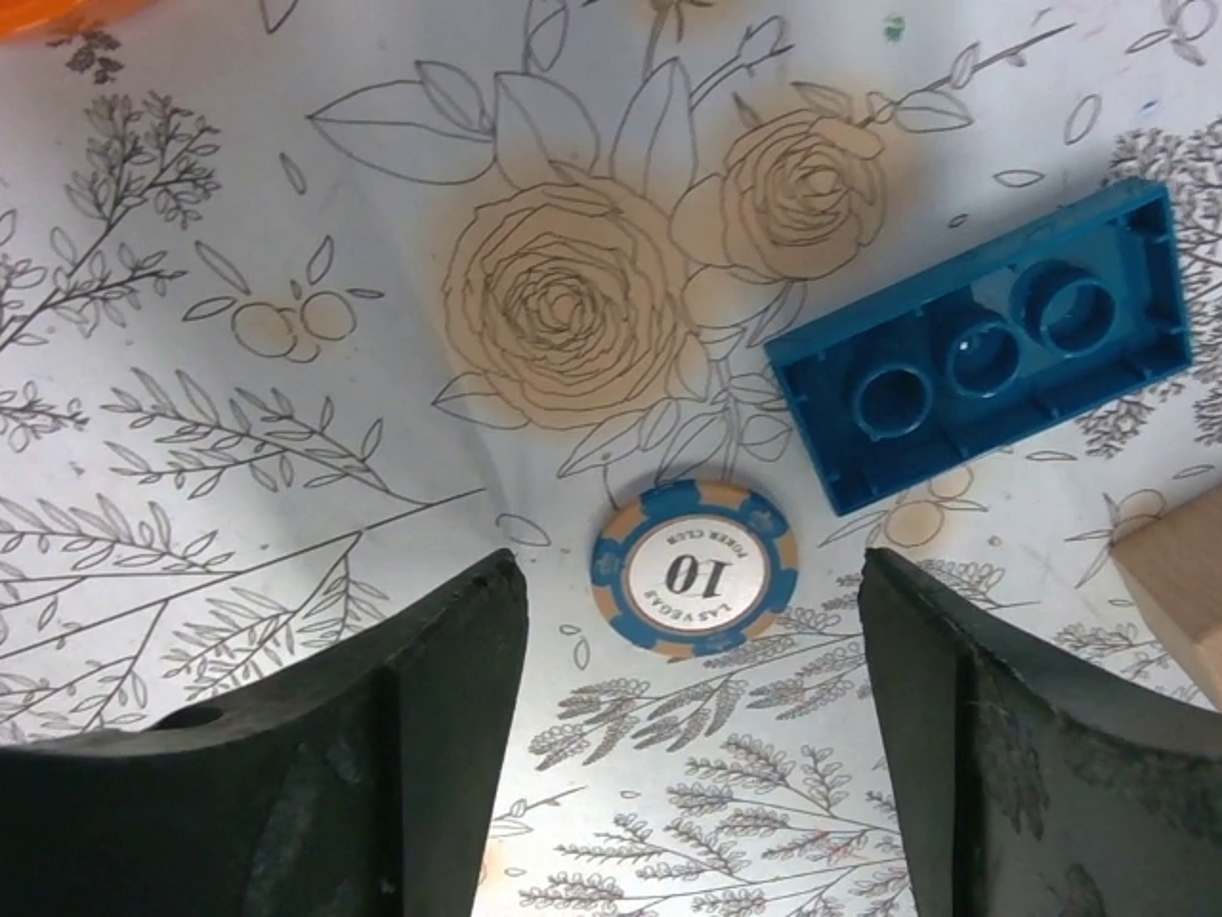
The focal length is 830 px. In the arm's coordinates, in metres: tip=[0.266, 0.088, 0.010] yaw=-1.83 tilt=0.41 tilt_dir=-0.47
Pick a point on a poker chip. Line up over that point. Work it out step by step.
Poker chip: pixel (692, 572)
Going straight down, the gripper lands at: (688, 542)
Offset right in the picture: about 0.001 m
Offset up in the picture: about -0.007 m
Picture right, in the arm's axes = (cos(yaw), sin(yaw)) = (cos(-1.83), sin(-1.83)) = (-0.256, -0.967)
Picture up, in the arm's axes = (-sin(yaw), cos(yaw)) = (0.967, -0.256)
Move = offset right * picture right + offset up * picture up = 0.001 * (-0.256, -0.967) + (-0.007) * (0.967, -0.256) = (-0.007, 0.001) m
Target = tip + move = (0.266, 0.088) + (-0.007, 0.001) = (0.259, 0.089) m
Distance to move = sqrt((-0.007)^2 + 0.001^2) = 0.007 m
Lined up before moving (within 0.02 m)? 0.007 < 0.02, so yes
